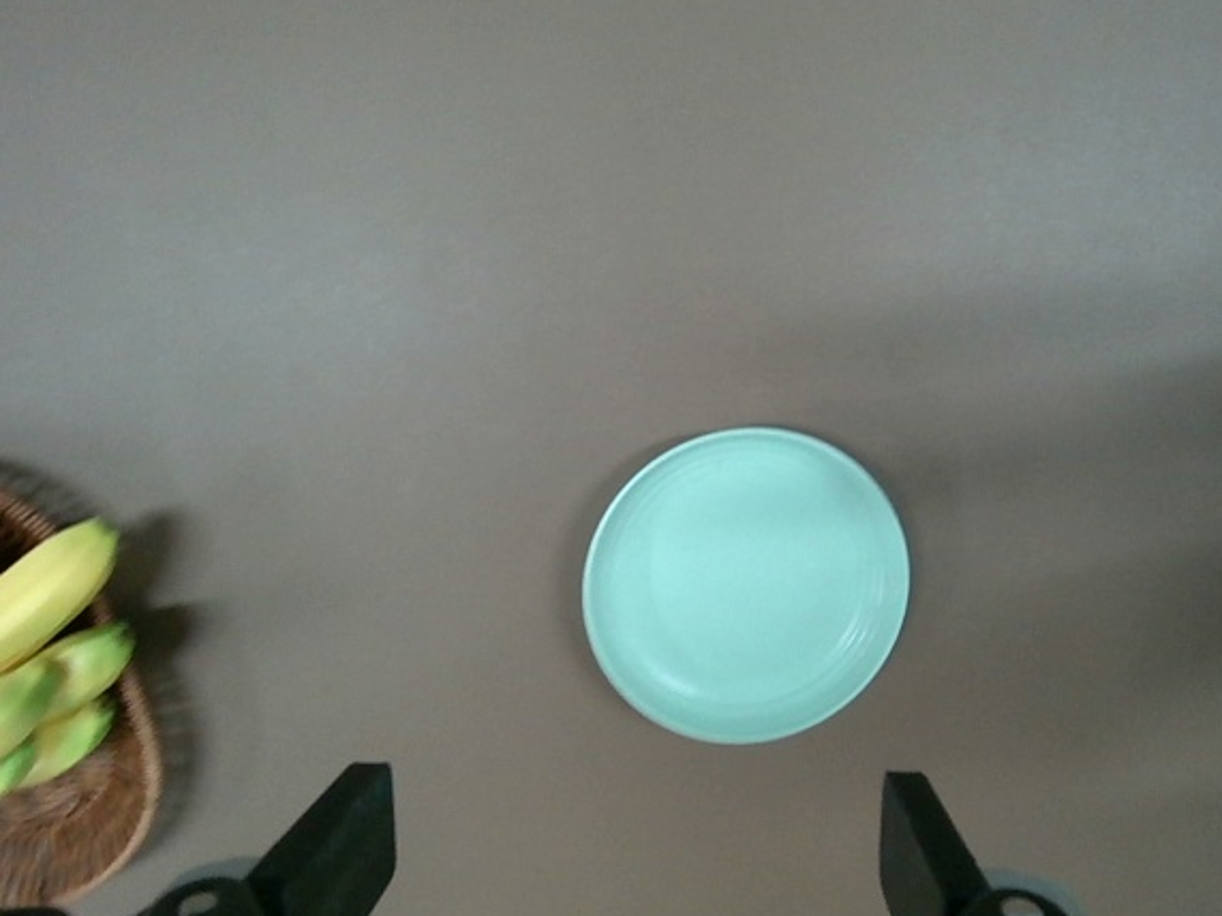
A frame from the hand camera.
Prompt: I'm about to grab the mint-green plate. How wide is it?
Response: 7.8 in

